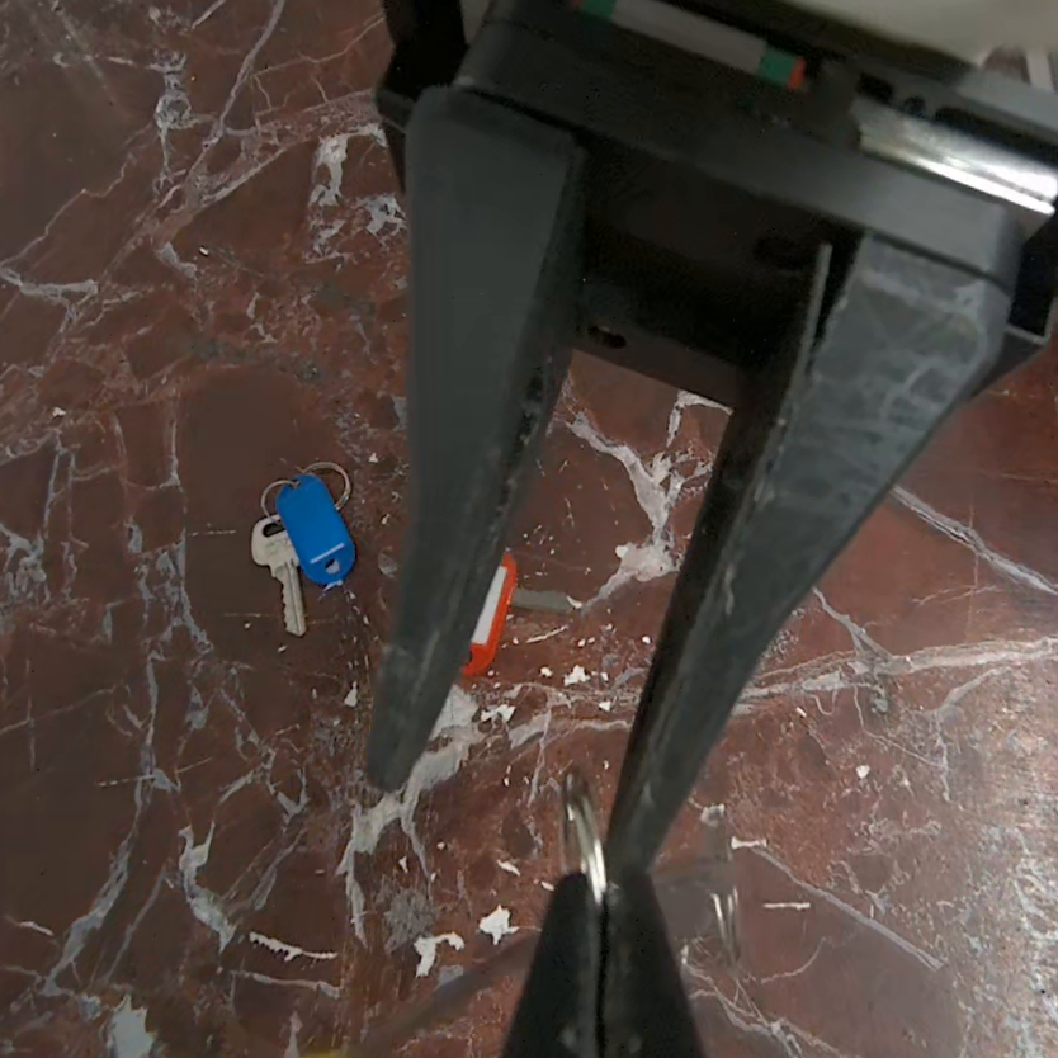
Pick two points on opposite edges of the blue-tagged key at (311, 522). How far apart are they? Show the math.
Actual span ~ 4.7 cm
Edge pixels: (293, 480), (338, 582)
Apparent span = sqrt((338 - 293)**2 + (582 - 480)**2) = 111 px
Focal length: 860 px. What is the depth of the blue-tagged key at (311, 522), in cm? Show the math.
Depth = focal length * actual span / apparent span = 860 * 4.7 / 111 = 36.4 cm
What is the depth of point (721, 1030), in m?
0.271
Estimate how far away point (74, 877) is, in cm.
30.6
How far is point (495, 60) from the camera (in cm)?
10.2
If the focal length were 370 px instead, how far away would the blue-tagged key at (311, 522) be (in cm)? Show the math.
Depth = focal length * actual span / apparent span = 370 * 4.7 / 111 = 15.7 cm
